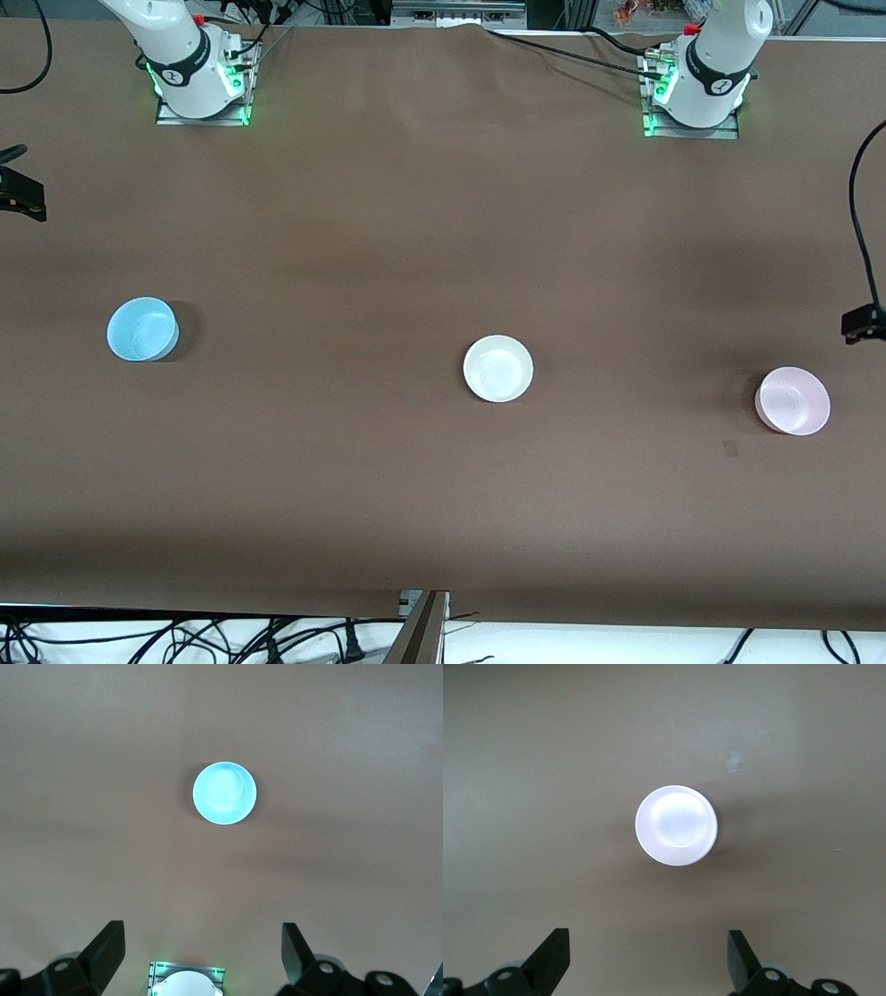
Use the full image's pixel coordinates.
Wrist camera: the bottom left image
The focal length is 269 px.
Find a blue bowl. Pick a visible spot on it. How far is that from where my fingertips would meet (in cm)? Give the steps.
Where the fingertips would meet: pixel (205, 928), depth ≈ 16.4 cm
Blue bowl: pixel (224, 792), depth ≈ 54.6 cm
Ahead = object depth - fingertip depth = 54.6 - 16.4 = 38.2 cm
Right of the fingertips ≈ 1.4 cm
Down from the fingertips ≈ -13.9 cm
Total distance = sqrt(ahead^2 + right^2 + down^2) = sqrt(38.2^2 + 1.4^2 + (-13.9)^2) = 40.7 cm
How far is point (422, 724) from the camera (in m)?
0.516
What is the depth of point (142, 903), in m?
0.626
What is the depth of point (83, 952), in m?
0.115
